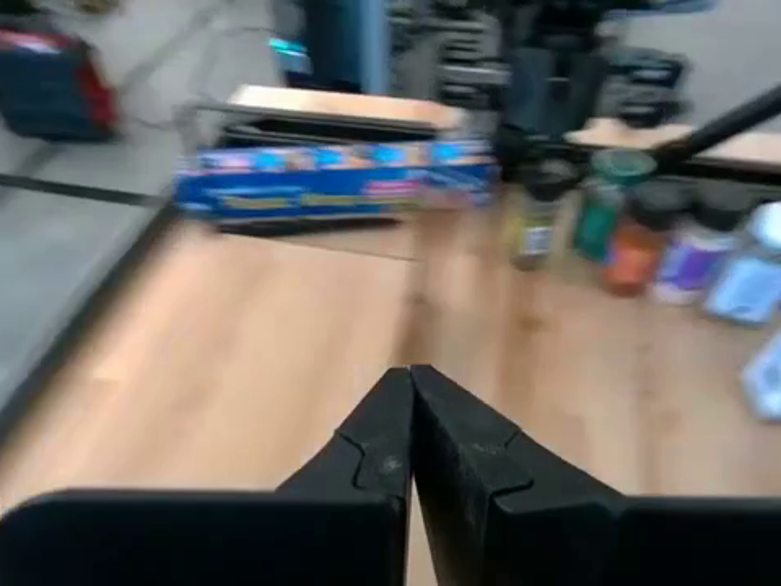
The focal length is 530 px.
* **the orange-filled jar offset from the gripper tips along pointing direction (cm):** 34.0
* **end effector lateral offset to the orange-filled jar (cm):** right by 23.5
